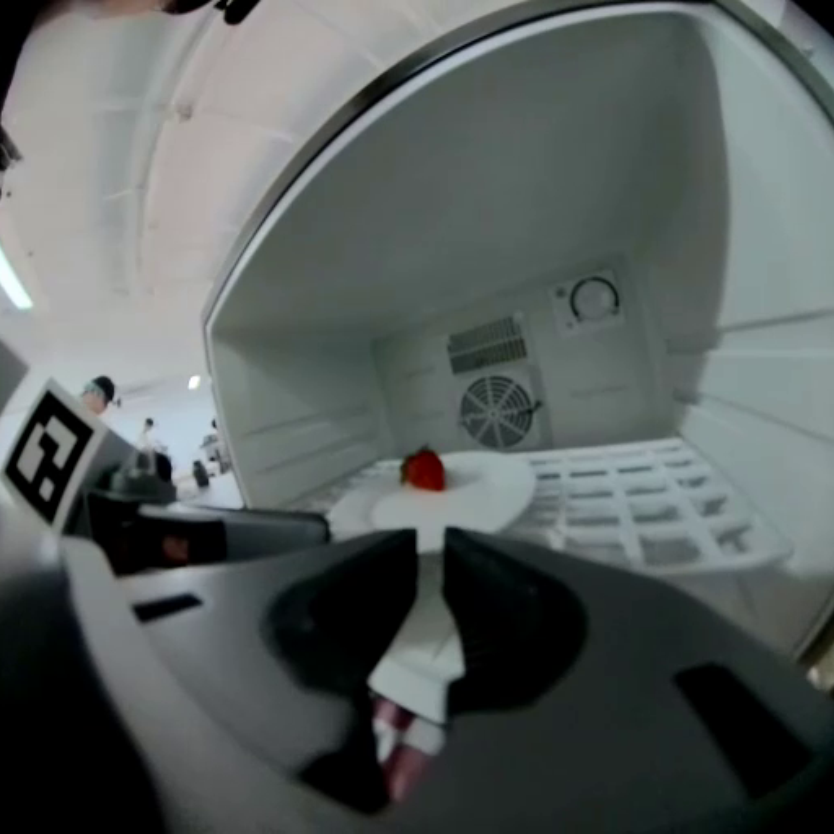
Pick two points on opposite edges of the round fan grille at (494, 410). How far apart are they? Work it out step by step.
Actual size ≈ 7.9 cm
Edge pixels: (462, 402), (531, 421)
Size in the image = √((531 − 462)² + (421 − 402)²) = 72 px
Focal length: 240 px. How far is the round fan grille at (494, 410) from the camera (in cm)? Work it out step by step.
Depth = focal length × actual size ÷ size in the image = 240 × 7.9 ÷ 72 = 26.3 cm
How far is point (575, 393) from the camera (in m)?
0.220
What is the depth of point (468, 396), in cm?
27.6
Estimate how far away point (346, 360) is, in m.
0.314
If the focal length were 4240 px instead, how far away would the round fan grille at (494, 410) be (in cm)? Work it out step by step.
Depth = focal length × actual size ÷ size in the image = 4240 × 7.9 ÷ 72 = 465.2 cm
